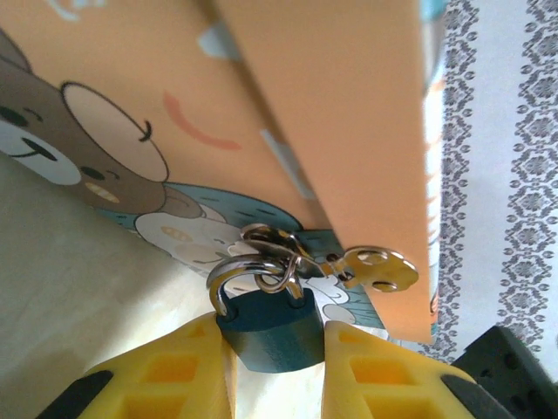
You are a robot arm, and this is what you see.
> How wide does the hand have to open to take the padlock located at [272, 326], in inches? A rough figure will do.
Roughly 1 in.
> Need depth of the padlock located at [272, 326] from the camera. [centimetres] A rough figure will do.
It's about 8 cm away.
